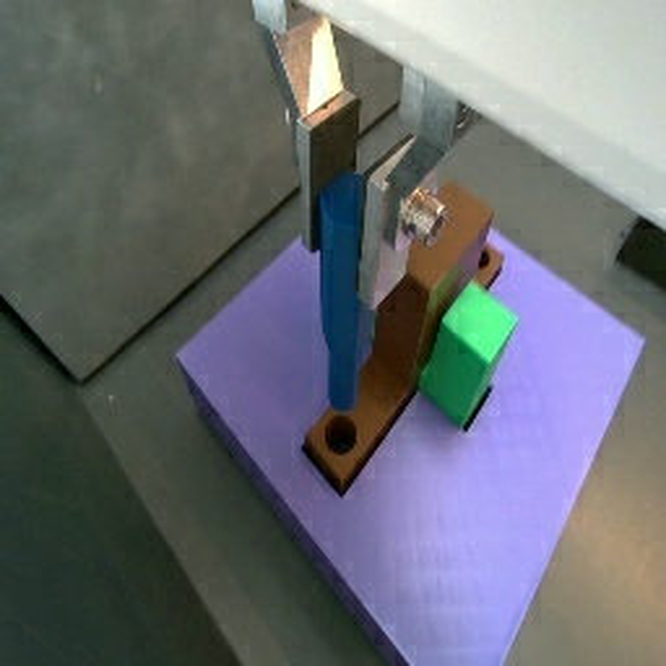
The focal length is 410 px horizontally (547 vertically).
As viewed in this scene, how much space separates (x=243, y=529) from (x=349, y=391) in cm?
12.8

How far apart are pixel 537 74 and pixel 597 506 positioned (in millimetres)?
294

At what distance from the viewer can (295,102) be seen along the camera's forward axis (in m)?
0.124

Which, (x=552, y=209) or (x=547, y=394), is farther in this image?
(x=552, y=209)

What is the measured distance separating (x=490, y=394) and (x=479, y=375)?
54 mm

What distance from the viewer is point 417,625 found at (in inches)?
7.92

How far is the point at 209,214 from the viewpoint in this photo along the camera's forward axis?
0.377m

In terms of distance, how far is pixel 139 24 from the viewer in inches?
13.32

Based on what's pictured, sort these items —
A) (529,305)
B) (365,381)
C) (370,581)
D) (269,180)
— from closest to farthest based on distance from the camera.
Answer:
1. (370,581)
2. (365,381)
3. (529,305)
4. (269,180)

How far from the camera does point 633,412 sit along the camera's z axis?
0.312 m

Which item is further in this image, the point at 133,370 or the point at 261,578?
the point at 133,370

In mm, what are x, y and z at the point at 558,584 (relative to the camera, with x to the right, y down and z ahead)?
(149, 119, 258)

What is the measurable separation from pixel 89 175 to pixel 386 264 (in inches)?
11.57

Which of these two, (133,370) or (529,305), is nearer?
(529,305)

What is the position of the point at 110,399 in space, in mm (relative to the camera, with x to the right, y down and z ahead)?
(-171, 38, 323)

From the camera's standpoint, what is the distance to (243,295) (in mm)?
299

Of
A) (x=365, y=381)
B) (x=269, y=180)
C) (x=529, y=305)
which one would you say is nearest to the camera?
(x=365, y=381)

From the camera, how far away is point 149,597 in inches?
8.48

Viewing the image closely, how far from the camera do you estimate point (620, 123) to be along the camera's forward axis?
0.057m

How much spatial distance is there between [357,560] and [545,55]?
19.8 centimetres

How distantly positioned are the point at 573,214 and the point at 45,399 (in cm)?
48.1

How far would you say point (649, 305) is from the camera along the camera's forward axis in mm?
359

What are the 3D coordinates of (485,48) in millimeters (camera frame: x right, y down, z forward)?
(26, -35, 65)
